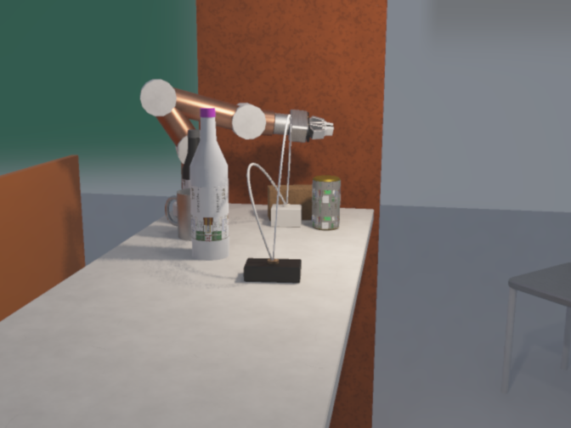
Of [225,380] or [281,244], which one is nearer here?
[225,380]

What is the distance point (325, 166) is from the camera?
2010mm

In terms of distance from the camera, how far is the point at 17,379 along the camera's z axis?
0.850 metres

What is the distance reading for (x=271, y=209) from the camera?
1.621 m

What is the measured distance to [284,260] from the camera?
126.2cm

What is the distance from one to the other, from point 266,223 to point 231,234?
13.3cm

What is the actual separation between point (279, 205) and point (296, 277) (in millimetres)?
460

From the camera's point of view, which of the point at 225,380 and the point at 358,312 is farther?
the point at 358,312

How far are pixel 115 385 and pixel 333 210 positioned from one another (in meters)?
0.850

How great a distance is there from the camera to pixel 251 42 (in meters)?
1.967

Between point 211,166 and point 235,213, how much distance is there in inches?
18.22

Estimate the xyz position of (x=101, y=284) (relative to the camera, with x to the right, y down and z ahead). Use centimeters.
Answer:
(-33.2, 12.7, 121.2)

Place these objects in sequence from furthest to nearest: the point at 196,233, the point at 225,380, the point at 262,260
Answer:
the point at 196,233, the point at 262,260, the point at 225,380

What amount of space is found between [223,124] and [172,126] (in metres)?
0.131

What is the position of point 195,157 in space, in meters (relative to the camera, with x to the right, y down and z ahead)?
(-0.179, -0.112, 1.334)

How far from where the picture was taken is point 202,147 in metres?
1.327

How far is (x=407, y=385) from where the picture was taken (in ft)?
8.891

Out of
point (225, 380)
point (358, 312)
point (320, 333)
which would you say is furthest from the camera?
point (358, 312)

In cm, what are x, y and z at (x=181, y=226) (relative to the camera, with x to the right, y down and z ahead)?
(-23.3, 2.8, 150.7)

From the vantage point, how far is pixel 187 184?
160.5 centimetres

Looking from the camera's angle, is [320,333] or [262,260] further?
[262,260]

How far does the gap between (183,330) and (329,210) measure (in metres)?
0.658

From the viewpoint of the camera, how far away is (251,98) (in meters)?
2.004
